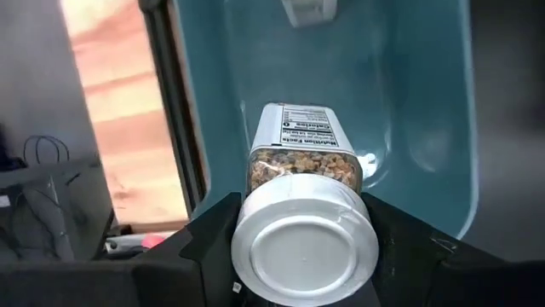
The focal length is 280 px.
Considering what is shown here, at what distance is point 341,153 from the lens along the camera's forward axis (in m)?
0.098

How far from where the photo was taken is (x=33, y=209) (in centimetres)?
110.0

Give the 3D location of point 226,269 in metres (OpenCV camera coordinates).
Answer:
(-0.014, 0.034, 0.083)

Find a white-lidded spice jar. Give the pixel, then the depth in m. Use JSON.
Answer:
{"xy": [303, 162], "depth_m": 0.094}

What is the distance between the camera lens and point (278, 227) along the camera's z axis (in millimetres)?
78

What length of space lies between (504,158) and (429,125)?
4.48 inches

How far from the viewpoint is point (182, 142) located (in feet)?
0.987

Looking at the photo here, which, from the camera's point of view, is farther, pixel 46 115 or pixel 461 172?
pixel 46 115

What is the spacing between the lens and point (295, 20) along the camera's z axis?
0.901 feet

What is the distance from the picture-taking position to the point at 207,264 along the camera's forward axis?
0.215 feet

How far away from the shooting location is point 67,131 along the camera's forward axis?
1.208 metres

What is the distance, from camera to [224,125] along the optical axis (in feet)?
0.897

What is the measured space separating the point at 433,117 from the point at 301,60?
5.48 inches

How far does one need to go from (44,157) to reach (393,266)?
1.596 m

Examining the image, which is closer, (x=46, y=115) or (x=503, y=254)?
(x=503, y=254)

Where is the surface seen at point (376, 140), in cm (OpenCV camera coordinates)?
(10.4, -1.7, 28.2)

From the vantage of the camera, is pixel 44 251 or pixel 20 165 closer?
pixel 44 251

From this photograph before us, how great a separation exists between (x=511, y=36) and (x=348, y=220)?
0.945 ft
